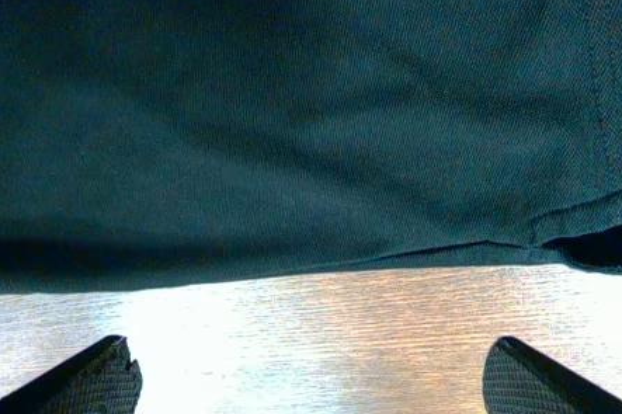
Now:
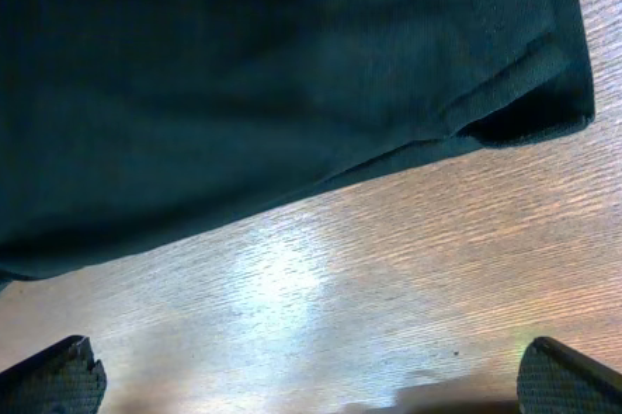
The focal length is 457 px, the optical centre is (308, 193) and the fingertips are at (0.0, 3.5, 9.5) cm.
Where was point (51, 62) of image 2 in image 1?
[86, 51]
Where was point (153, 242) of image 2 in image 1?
[140, 282]
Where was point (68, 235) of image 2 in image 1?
[29, 249]
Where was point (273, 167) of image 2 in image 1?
[321, 231]
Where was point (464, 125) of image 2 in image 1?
[552, 238]
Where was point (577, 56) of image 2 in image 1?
out of view
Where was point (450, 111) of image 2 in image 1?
[541, 221]
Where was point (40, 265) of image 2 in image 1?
out of view
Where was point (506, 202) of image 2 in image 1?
[552, 316]
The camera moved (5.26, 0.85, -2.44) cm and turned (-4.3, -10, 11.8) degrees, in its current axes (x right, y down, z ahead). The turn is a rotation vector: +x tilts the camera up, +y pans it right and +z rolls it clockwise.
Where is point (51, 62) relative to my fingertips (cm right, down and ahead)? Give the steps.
In image 1: (86, 51)
Lens distortion: small
With the camera's turn undone = (86, 51) rotated by (4.3, 10, -11.8) degrees = (148, 63)
Disparity in x = 148 − 51 = 97 px
Pixels from centre = 148 − 308 = -160 px
Depth = (focal length × move right − pixels from centre × move ahead) / disparity = (457 × 5.26 − (-160) × (-2.44)) / 97 = (2403.82 − 390.4) / 97 = 2013.42 / 97 = 20.8 cm
Right of the camera ≈ -11.9 cm
Down from the camera ≈ -6.0 cm
From the fingertips = (right, down, depth) − fingertips = (-11.9, -6.0, 20.8) − (0.0, 3.5, 9.5) = (-11.9, -9.5, 11.3) cm
If I closed now, would that point be between the fingertips? no
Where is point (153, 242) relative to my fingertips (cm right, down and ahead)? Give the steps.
In image 1: (140, 282)
Lens distortion: small
With the camera's turn undone = (140, 282) rotated by (4.3, 10, -11.8) degrees = (244, 267)
Disparity in x = 244 − 153 = 91 px
Pixels from centre = 244 − 308 = -64 px
Depth = (focal length × move right − pixels from centre × move ahead) / disparity = (457 × 5.26 − (-64) × (-2.44)) / 91 = (2403.82 − 156.16) / 91 = 2247.66 / 91 = 24.7 cm
Right of the camera = (x − centre x) × depth / focal length = (153 − 308) × 24.7 / 457 = -8.4 cm
Down from the camera = (y − centre y) × depth / focal length = (242 − 193) × 24.7 / 457 = 2.6 cm
From the fingertips = (right, down, depth) − fingertips = (-8.4, 2.6, 24.7) − (0.0, 3.5, 9.5) = (-8.4, -0.9, 15.2) cm
If I closed now, would that point be between the fingertips? no
